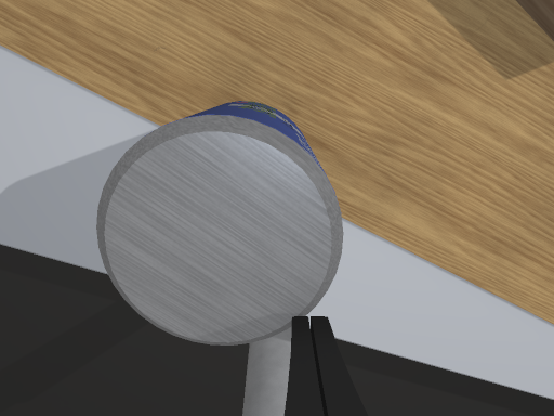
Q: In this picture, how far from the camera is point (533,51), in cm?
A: About 20.3cm
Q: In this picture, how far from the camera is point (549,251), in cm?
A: About 23.6cm
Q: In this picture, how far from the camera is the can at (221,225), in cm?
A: About 11.4cm
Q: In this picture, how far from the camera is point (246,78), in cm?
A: About 20.6cm
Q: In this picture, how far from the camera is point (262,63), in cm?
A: About 20.4cm
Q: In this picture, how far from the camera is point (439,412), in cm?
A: About 142.4cm
